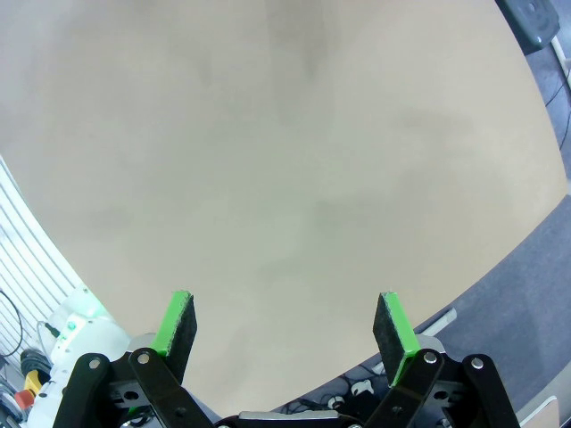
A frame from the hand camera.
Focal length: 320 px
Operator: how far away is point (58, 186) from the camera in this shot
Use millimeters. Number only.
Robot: 289
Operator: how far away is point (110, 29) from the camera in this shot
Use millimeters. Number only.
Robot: 253
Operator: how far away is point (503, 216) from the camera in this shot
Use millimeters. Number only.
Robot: 342
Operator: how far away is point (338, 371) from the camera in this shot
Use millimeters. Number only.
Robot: 379
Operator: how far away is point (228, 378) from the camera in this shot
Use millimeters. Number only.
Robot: 369
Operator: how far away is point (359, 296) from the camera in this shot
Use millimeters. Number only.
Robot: 351
